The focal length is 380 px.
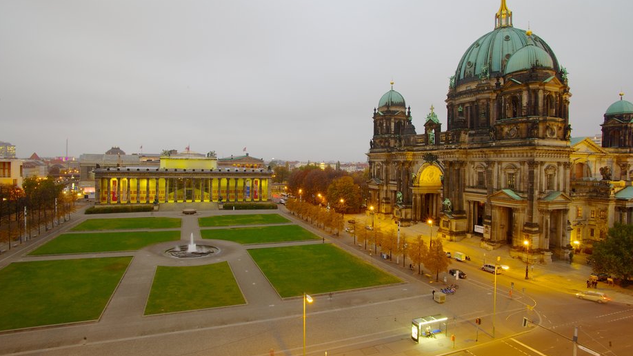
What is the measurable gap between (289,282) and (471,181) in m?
46.1

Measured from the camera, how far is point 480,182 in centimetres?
7421

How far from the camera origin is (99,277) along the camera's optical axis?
4905cm

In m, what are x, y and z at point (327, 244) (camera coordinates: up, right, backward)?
(-12.58, 1.99, -71.15)

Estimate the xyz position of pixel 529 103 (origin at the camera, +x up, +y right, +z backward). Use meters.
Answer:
(12.48, 35.96, -63.52)

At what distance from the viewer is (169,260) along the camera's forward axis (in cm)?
5841

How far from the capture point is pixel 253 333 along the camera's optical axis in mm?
34311

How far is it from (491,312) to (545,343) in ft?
23.1

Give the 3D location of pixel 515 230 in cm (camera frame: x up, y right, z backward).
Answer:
(-910, 3426, -6522)

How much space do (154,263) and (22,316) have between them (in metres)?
20.9

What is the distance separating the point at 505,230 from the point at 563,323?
34.4 m

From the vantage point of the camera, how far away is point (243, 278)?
165 ft

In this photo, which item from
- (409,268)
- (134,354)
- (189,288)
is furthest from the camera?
(409,268)

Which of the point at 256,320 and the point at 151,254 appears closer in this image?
the point at 256,320

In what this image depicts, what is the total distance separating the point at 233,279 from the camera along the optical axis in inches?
1953

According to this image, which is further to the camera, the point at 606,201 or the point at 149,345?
the point at 606,201

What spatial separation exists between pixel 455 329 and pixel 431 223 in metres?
38.4

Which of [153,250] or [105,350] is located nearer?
[105,350]

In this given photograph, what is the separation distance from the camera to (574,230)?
68532mm

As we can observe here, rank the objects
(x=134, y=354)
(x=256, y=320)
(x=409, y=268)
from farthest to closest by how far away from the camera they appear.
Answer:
(x=409, y=268), (x=256, y=320), (x=134, y=354)

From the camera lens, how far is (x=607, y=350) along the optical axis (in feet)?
105

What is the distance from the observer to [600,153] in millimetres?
77497

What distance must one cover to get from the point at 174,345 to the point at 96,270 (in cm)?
2773
